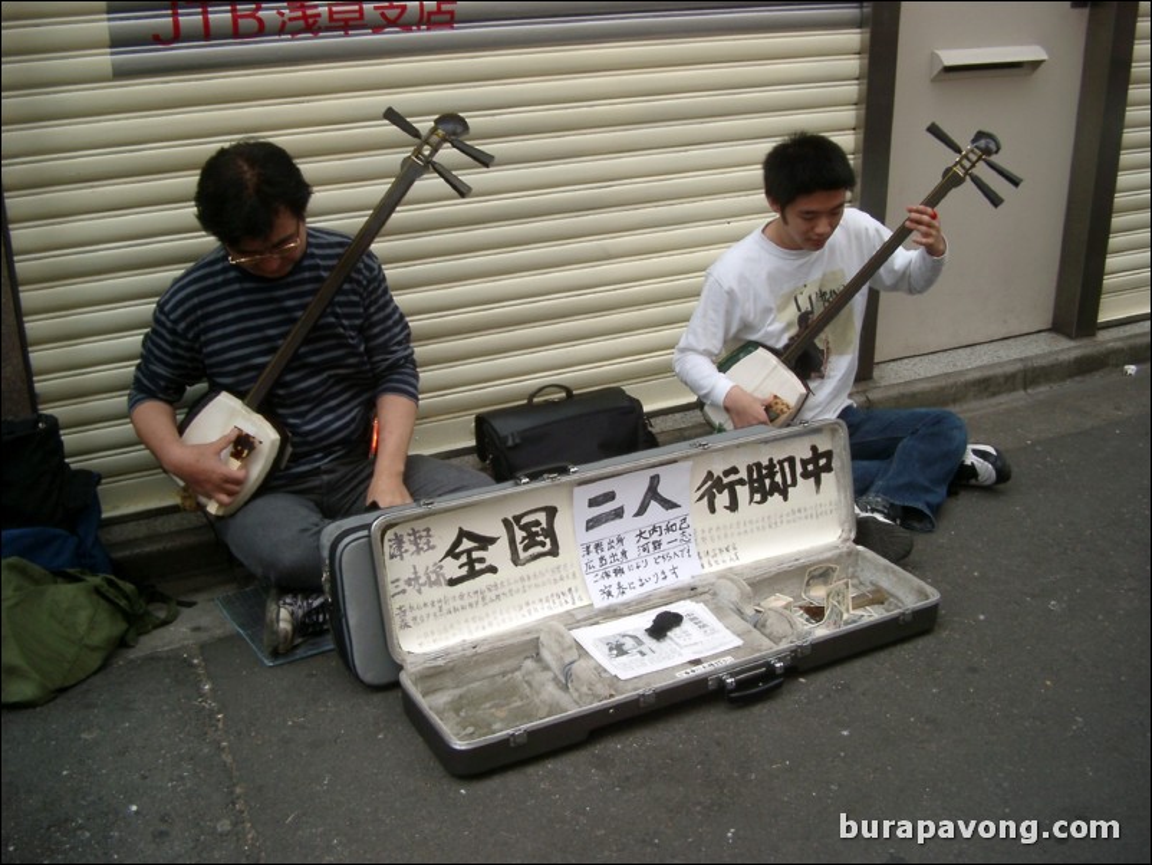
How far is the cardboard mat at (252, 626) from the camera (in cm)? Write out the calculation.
Endpoints: (219, 596), (314, 656)
Real size ≈ 35.3 cm
Size in the image = √((314 - 219)² + (656 - 596)²) = 112 px
Focal length ≈ 1220 px
Distance from the camera = focal length · real size / size in the image = 1220 · 35.3 / 112 = 384.5 cm
